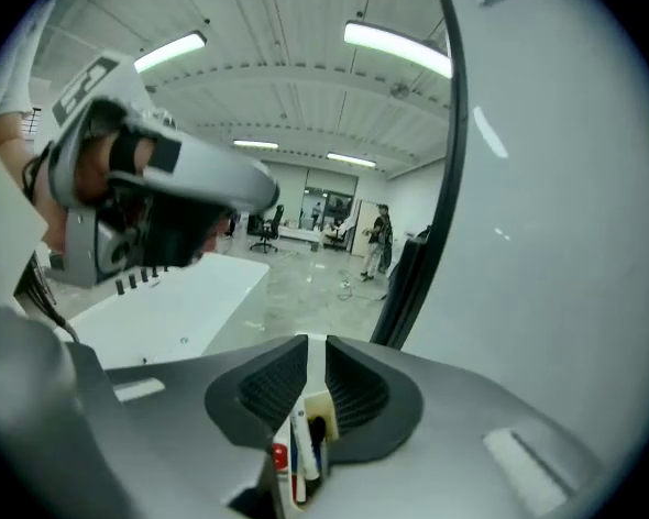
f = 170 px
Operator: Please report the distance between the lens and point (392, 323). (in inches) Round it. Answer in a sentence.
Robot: From where the picture was taken, point (392, 323) is about 7 inches away.
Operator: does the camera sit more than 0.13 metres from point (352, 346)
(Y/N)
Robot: N
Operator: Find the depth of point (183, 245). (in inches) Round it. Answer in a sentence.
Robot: The range from the camera to point (183, 245) is 4 inches.
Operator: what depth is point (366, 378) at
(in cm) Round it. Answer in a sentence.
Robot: The camera sees point (366, 378) at a depth of 7 centimetres.
